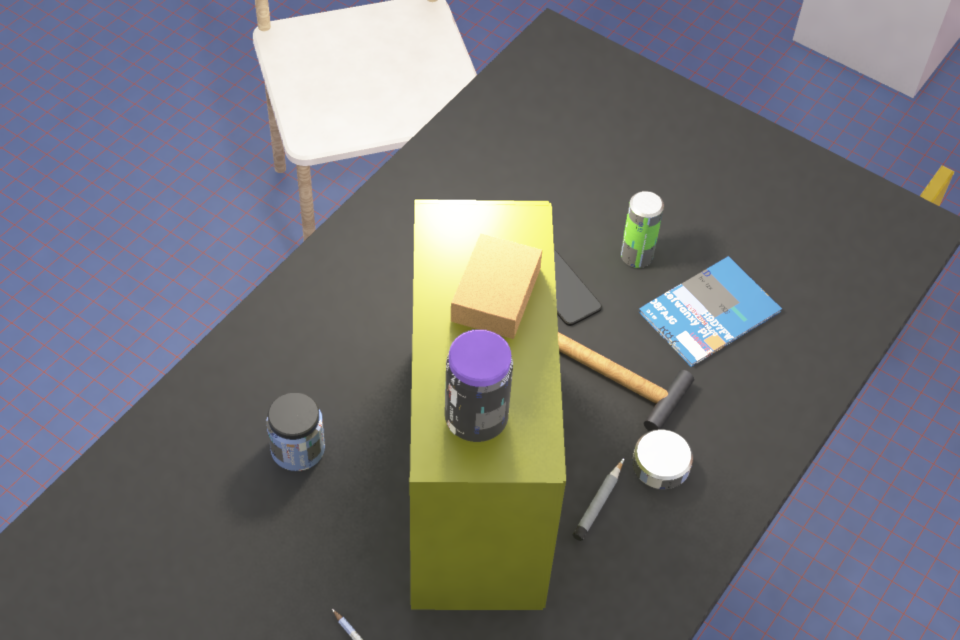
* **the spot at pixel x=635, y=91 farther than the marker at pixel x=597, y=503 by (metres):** 0.51
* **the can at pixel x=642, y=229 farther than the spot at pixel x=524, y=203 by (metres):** 0.30
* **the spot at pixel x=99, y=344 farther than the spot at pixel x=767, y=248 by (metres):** 0.84
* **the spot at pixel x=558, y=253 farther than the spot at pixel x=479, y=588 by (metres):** 0.42
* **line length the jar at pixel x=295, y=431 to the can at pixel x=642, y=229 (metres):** 0.64
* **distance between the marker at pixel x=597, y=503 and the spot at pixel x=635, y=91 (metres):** 0.85
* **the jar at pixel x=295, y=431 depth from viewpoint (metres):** 2.04
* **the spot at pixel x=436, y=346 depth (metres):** 1.82
